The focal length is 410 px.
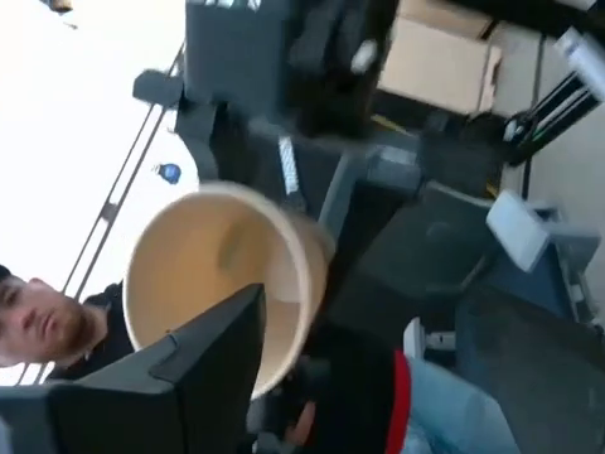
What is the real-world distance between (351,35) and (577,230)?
108.3 cm

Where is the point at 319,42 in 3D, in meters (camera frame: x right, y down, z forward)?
(0.006, -0.061, 0.135)

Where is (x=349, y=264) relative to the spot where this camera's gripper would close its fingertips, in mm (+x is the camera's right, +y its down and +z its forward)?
(7, -1, 99)

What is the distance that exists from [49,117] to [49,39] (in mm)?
511

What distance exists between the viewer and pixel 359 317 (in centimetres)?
144.0

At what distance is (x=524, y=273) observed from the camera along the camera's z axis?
3.634 ft

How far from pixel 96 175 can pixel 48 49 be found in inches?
35.38

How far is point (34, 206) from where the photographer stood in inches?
97.41

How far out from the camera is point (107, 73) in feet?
9.391

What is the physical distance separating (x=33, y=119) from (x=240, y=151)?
2988mm

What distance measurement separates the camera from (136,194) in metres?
2.646

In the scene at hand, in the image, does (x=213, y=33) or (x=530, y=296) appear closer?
(x=213, y=33)

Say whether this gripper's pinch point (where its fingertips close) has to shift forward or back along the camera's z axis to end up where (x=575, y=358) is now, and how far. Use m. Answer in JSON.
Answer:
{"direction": "back", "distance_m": 0.045}

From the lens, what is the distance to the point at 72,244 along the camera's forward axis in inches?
97.06

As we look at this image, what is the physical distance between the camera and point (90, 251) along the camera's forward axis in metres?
2.465

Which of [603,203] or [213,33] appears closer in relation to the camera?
[213,33]

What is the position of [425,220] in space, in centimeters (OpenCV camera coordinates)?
(38.7, -2.2, 126.2)

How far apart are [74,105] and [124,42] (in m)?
0.617

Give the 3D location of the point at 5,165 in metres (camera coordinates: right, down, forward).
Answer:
(-1.755, -0.362, 2.504)

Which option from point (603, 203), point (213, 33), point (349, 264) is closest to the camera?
point (213, 33)

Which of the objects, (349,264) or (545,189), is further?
(545,189)

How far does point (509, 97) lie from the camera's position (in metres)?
2.831

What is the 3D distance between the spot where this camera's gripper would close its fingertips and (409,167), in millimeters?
88

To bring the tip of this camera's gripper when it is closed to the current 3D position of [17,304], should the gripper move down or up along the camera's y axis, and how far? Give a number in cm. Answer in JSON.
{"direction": "down", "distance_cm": 11.8}

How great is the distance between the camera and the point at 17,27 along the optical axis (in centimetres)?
248.3

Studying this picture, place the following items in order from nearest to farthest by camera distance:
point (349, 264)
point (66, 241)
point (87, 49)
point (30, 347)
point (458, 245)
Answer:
1. point (349, 264)
2. point (30, 347)
3. point (458, 245)
4. point (66, 241)
5. point (87, 49)

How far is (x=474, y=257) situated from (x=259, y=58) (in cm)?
135.6
